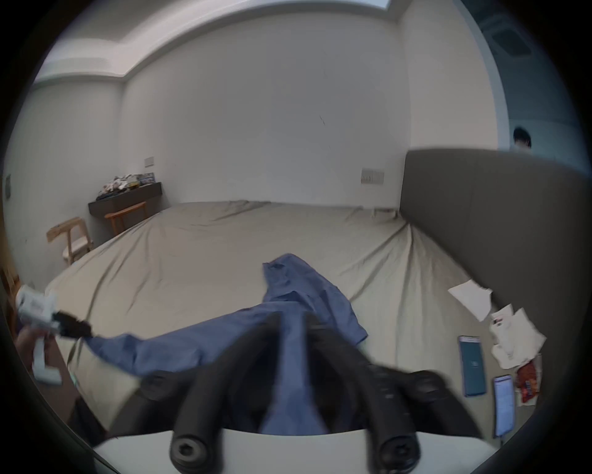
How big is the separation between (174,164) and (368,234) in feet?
5.749

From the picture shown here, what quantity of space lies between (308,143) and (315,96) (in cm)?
37.7

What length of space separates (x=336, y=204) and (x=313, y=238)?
0.611 m

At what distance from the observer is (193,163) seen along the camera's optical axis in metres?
1.305

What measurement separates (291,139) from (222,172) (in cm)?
62.4

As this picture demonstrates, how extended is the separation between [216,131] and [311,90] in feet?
2.686

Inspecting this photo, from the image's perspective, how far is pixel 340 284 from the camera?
0.493 meters

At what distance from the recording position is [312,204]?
132.7cm

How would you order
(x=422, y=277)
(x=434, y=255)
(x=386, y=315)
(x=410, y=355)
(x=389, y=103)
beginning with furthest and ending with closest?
1. (x=389, y=103)
2. (x=434, y=255)
3. (x=422, y=277)
4. (x=386, y=315)
5. (x=410, y=355)

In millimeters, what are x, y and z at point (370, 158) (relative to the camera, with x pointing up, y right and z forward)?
(576, 545, 1124)

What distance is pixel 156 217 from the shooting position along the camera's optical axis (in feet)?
3.537

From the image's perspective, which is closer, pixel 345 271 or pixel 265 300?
pixel 265 300

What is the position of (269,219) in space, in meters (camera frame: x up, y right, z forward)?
(0.104, -0.154, 1.016)

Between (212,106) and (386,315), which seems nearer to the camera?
(386,315)

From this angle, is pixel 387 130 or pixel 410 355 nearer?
pixel 410 355

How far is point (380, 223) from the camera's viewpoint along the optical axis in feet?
3.301

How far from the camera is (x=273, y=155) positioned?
121.8 centimetres

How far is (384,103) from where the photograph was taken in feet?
3.054

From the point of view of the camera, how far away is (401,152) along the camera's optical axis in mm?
1060

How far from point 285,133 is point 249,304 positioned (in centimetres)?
118.2

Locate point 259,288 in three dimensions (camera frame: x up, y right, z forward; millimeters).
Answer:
(-143, -104, 477)

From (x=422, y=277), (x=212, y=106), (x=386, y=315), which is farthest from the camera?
(x=212, y=106)

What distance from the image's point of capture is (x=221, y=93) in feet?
3.396
